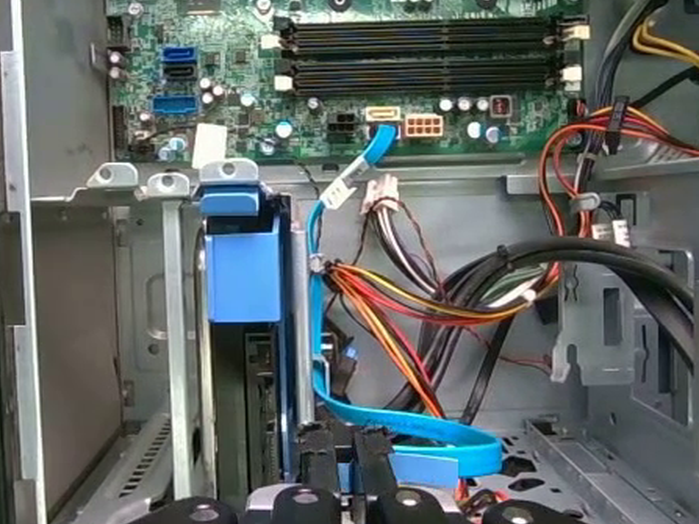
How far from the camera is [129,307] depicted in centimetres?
33.0

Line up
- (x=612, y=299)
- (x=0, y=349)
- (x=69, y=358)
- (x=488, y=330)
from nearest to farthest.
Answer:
(x=0, y=349), (x=69, y=358), (x=612, y=299), (x=488, y=330)

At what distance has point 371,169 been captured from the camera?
1.076 ft

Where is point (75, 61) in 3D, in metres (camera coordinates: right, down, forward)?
(-0.120, -0.088, 0.258)

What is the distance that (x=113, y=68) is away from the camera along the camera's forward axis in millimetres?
299

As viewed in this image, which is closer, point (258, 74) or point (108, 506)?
point (108, 506)

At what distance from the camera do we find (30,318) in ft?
0.55

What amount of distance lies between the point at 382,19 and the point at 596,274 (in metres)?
0.16

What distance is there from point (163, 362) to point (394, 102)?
186mm

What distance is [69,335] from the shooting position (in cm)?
25.2

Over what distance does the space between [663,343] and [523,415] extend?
0.272ft

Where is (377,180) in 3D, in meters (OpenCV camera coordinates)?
(0.014, -0.043, 0.326)

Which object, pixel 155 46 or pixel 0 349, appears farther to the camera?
pixel 155 46

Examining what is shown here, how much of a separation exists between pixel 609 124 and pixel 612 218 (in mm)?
43

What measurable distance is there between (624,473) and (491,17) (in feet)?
0.75

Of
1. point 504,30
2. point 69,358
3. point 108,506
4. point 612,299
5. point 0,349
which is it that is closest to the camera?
point 0,349

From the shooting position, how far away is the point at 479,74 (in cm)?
31.5

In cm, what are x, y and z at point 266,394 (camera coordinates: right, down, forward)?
(-2.6, 4.0, 18.9)

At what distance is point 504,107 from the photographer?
1.048 feet

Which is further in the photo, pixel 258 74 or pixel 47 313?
pixel 258 74

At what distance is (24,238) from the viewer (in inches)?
6.49

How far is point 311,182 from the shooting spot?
32.8 cm

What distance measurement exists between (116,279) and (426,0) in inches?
8.64
